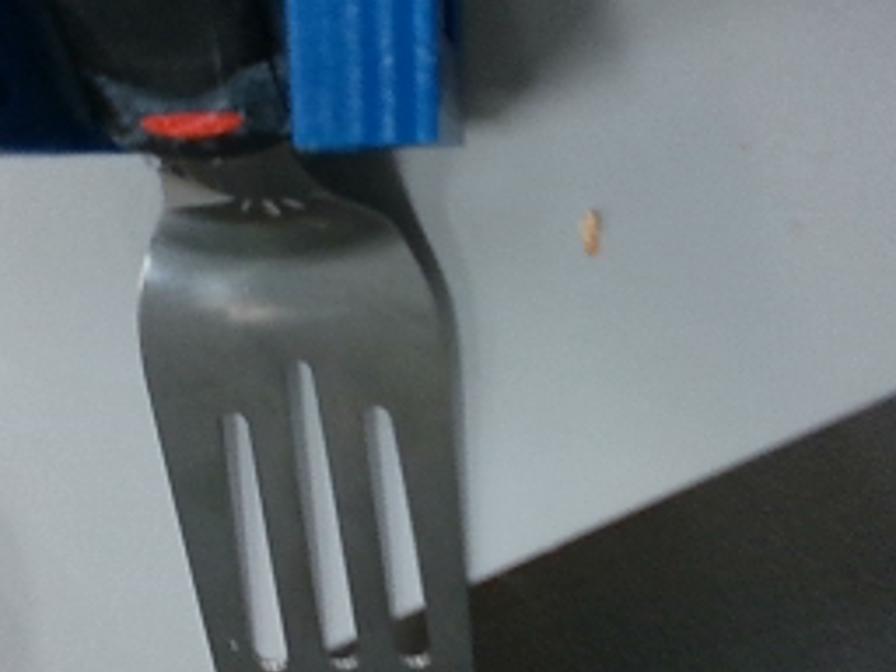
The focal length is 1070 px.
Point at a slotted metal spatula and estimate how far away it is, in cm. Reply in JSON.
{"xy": [295, 330], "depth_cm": 14.4}
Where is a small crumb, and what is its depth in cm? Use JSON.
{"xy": [593, 225], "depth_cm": 14.0}
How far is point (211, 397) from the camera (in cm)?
15.0
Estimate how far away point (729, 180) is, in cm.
13.6
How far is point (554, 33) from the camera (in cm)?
13.0
